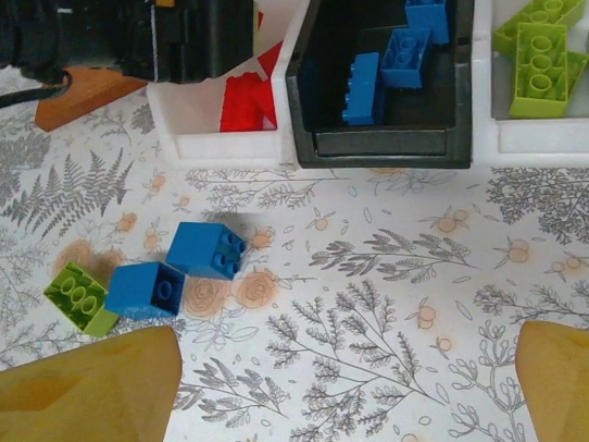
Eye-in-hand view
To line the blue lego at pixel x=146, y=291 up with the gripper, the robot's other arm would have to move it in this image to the right.
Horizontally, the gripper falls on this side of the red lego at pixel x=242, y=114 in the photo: right
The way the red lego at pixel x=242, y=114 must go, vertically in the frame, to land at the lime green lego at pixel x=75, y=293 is down.
